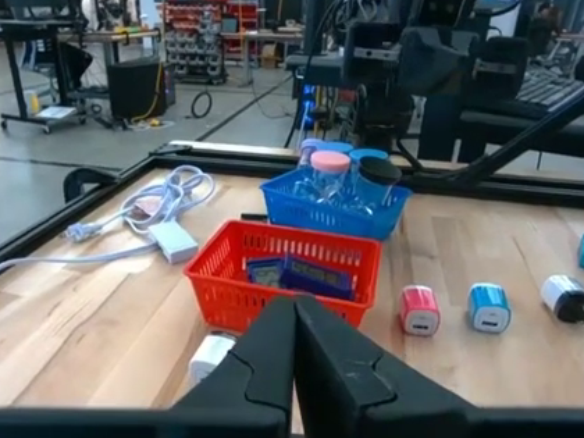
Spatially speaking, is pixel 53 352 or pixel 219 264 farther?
pixel 219 264

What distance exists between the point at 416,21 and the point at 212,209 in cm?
33.8

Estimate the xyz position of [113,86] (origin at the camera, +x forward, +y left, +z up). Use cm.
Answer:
(424.5, 173.0, 127.6)

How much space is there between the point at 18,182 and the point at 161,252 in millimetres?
3114

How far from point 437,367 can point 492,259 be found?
8.54 inches

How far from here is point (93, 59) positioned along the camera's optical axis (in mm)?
4481

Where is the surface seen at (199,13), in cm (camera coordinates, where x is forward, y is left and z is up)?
(502.8, 104.5, 230.3)

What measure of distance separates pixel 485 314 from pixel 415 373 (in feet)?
1.202

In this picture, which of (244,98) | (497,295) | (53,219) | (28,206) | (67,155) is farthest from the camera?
(244,98)

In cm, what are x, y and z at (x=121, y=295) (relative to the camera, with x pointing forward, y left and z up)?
(42.2, 16.6, -7.4)

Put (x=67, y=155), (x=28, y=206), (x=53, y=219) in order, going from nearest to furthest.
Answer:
(x=53, y=219) → (x=28, y=206) → (x=67, y=155)

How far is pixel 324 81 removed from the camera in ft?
3.586

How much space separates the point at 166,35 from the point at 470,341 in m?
5.402

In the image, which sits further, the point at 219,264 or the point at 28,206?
the point at 28,206

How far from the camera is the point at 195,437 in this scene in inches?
1.33

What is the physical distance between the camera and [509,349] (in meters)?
0.385

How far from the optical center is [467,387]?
13.52 inches

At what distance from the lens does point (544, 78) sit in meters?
1.173

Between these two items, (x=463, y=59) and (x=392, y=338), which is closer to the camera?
(x=392, y=338)

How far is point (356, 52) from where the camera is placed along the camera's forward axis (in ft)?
1.587

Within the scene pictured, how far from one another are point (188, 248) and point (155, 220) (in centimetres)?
9.9

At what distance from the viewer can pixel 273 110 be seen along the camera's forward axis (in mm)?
4923

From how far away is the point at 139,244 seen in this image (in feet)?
1.699
